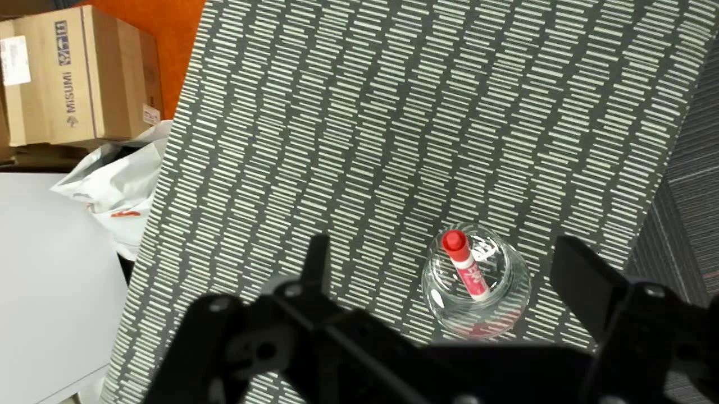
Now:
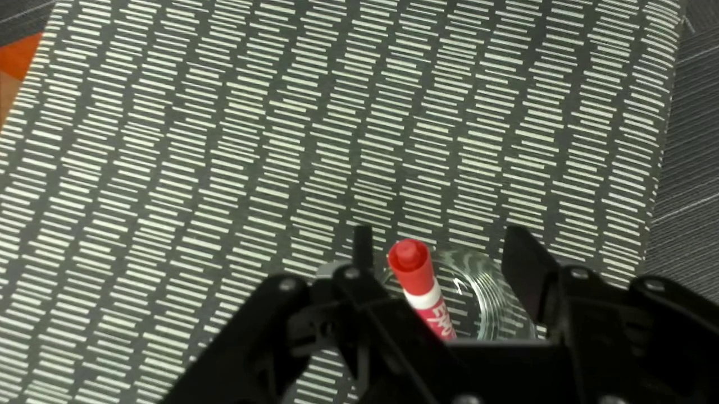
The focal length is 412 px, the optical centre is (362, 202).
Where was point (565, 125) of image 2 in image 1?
[590, 130]
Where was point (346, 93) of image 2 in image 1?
[418, 98]
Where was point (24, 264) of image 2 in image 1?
[200, 211]
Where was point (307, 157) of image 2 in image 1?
[387, 147]
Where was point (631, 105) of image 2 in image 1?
[649, 114]
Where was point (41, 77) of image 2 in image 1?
[197, 78]
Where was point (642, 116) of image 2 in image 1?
[657, 124]
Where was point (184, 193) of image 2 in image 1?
[300, 169]
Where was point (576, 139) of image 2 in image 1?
[597, 142]
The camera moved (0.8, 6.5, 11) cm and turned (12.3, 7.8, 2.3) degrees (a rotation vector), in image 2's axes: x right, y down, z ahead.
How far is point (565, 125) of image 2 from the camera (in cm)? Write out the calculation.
Same point in image 1: (590, 130)
Lens distortion: small
Corrected for the turn = (590, 130) rotated by (-12.3, -7.8, -2.3) degrees = (517, 214)
Shift in y = 214 - 125 = 89 px
Pixels from centre = 214 - 202 = 12 px
Depth = (focal length · move down - pixels from centre · move ahead) / shift = (412 · 6.5 - 12 · 11) / 89 = (2678 - 132) / 89 = 2546 / 89 = 28.6 cm
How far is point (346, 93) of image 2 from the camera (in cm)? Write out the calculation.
Same point in image 1: (418, 98)
Lens distortion: small
Corrected for the turn = (418, 98) rotated by (-12.3, -7.8, -2.3) degrees = (358, 188)
Shift in y = 188 - 93 = 95 px
Pixels from centre = 188 - 202 = -14 px
Depth = (focal length · move down - pixels from centre · move ahead) / shift = (412 · 6.5 - (-14) · 11) / 95 = (2678 - (-154)) / 95 = 2832 / 95 = 29.8 cm
